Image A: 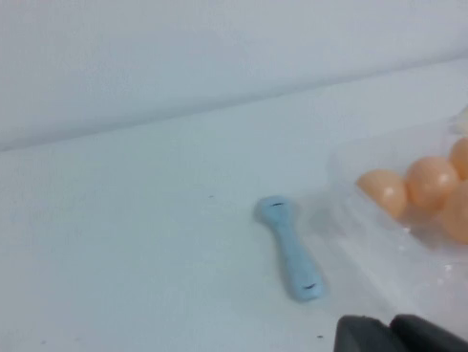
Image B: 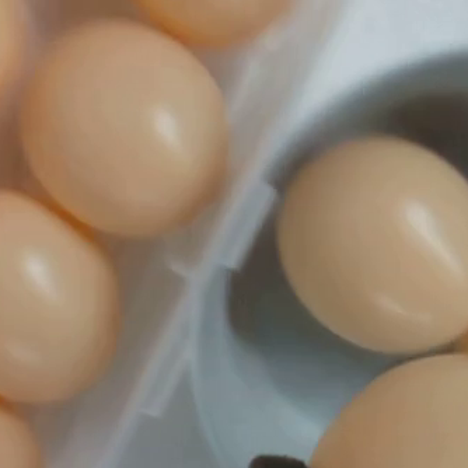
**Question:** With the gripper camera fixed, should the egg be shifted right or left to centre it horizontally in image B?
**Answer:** right

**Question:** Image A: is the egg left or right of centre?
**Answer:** right

